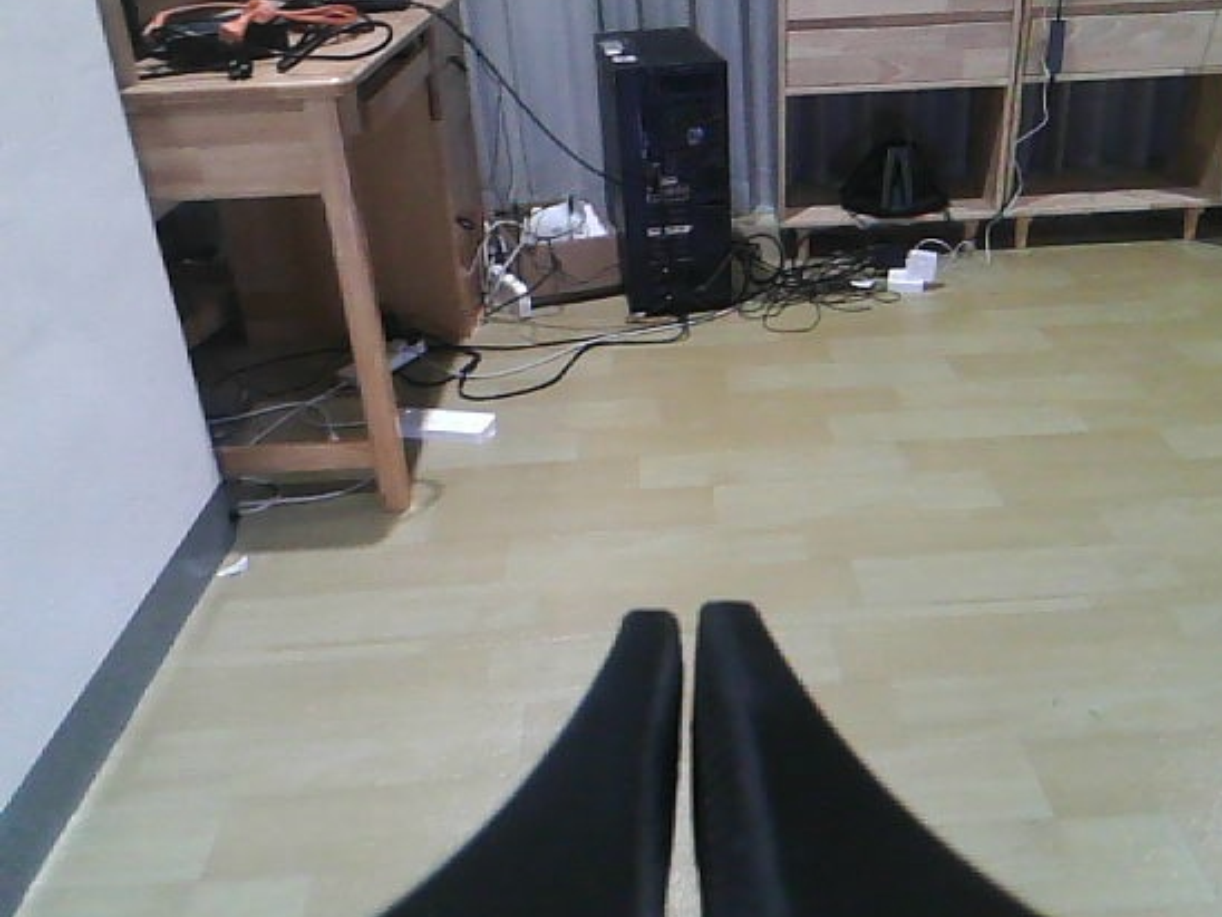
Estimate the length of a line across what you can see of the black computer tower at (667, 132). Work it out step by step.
Real span: about 69.2 cm
Edge pixels: (652, 30), (693, 310)
Span in pixels = sqrt((693 - 652)^2 + (310 - 30)^2) = 283 px
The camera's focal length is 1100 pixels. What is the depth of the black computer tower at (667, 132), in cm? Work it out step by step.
Depth = focal length * real span / span in pixels = 1100 * 69.2 / 283 = 269.0 cm
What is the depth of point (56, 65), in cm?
136.8
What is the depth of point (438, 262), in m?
2.504
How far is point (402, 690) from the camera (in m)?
1.489
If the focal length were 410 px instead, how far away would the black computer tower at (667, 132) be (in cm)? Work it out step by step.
Depth = focal length * real span / span in pixels = 410 * 69.2 / 283 = 100.3 cm
